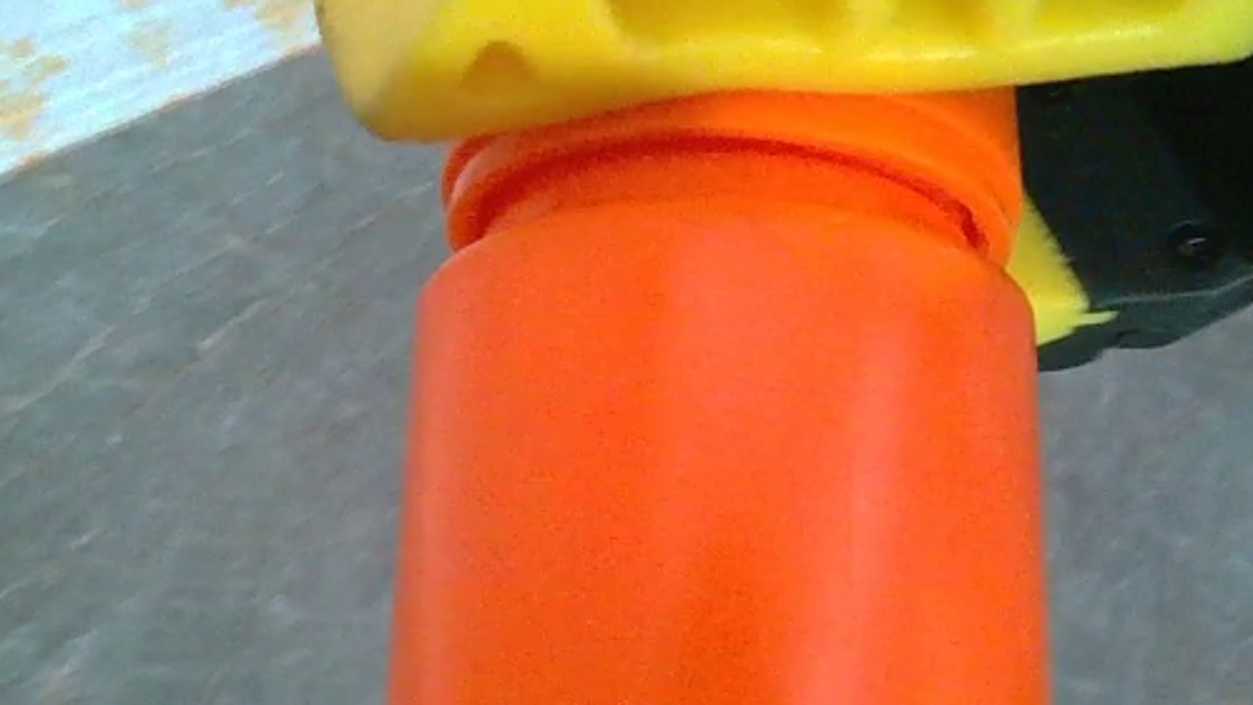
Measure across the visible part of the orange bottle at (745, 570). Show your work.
True span ≈ 4.6 cm
Edge pixels: (403, 570), (1040, 570)
Span in pixels = 1040 − 403 = 637 px
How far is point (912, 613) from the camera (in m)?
0.063
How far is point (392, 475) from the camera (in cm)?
35.8
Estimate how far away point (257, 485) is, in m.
0.349
